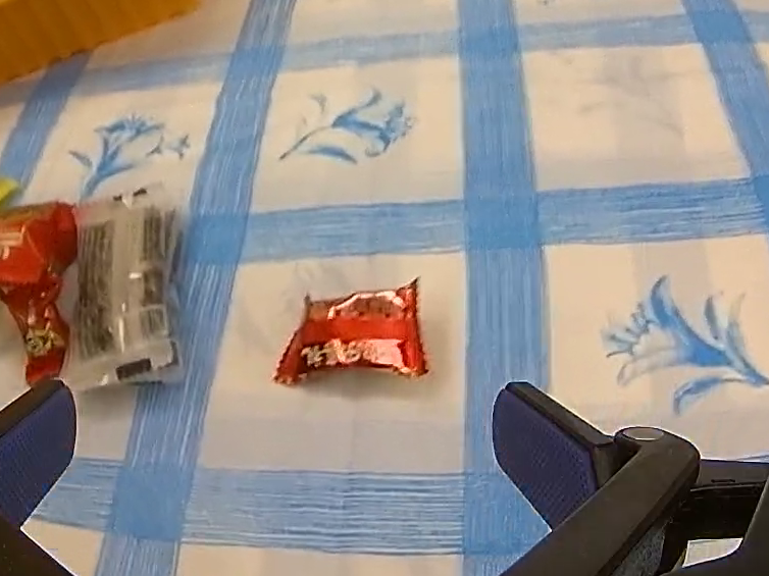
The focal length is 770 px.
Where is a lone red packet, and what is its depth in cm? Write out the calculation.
Location: (354, 333)
Edges: (287, 344), (420, 328)
Size in pixels = sqrt((420 - 287)^2 + (344 - 328)^2) = 134 px
Physical size ≈ 4.6 cm
Depth = focal length * physical size / size in pixels = 770 * 4.6 / 134 = 26.4 cm
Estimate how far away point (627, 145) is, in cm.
29.1
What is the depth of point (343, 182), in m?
0.32
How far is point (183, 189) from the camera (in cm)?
33.7
